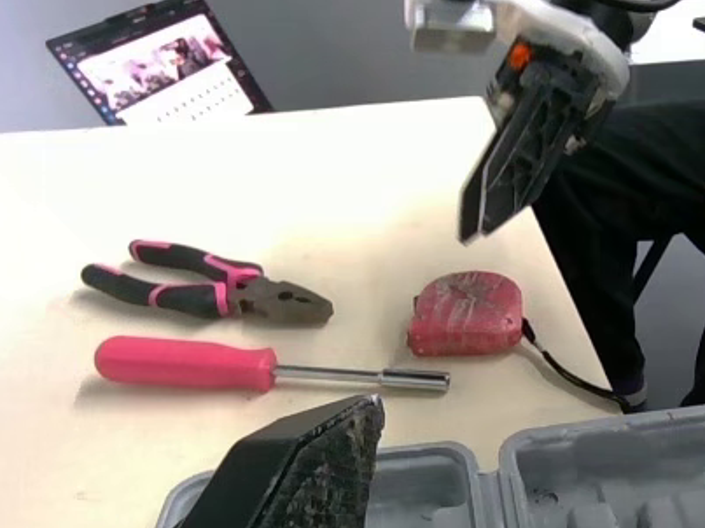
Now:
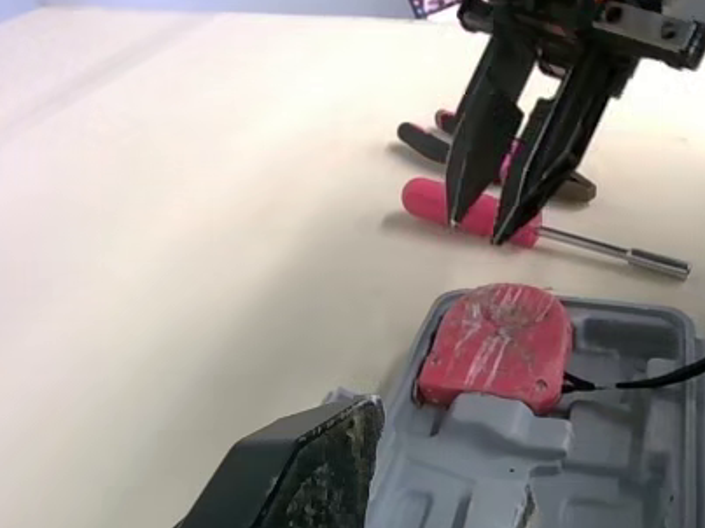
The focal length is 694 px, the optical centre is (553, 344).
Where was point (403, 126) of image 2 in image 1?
[88, 269]
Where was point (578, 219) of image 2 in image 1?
[316, 347]
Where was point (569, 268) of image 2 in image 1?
hidden
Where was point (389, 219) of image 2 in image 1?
[86, 389]
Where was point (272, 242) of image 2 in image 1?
out of view
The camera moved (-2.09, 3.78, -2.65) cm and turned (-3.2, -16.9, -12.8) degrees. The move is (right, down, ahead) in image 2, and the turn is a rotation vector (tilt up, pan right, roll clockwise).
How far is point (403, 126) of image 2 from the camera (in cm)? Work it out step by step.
Same point in image 1: (88, 269)
Lens distortion: small
With the camera's turn undone = (88, 269) rotated by (3.2, 16.9, 12.8) degrees = (365, 173)
Shift in y = 173 - 126 = 47 px
Pixels from centre = 173 - 344 = -171 px
Depth = (focal length × move down - pixels from centre × move ahead) / shift = (694 × 3.78 - (-171) × (-2.65)) / 47 = (2623.32 - 453.15) / 47 = 2170.17 / 47 = 46.2 cm
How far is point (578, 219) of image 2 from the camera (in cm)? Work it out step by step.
Same point in image 1: (316, 347)
Lens distortion: small
With the camera's turn undone = (316, 347) rotated by (3.2, 16.9, 12.8) degrees = (537, 281)
Shift in y = 281 - 219 = 62 px
Pixels from centre = 281 - 344 = -63 px
Depth = (focal length × move down - pixels from centre × move ahead) / shift = (694 × 3.78 - (-63) × (-2.65)) / 62 = (2623.32 - 166.95) / 62 = 2456.37 / 62 = 39.6 cm
